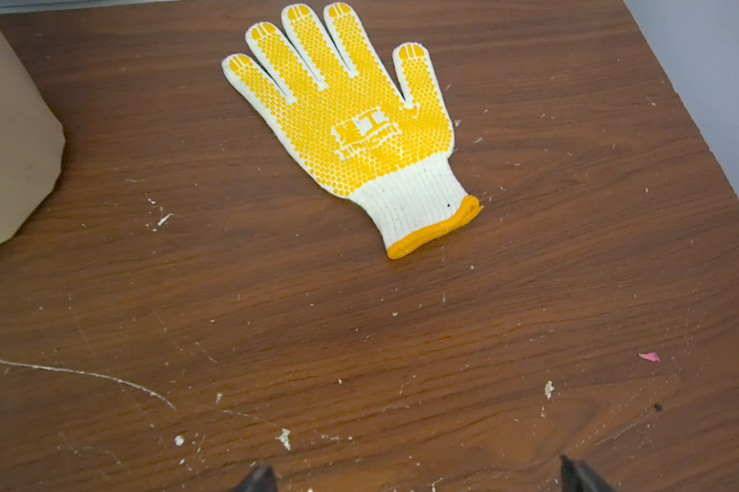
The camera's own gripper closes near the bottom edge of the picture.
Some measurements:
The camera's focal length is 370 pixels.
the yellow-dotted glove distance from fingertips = 0.240m
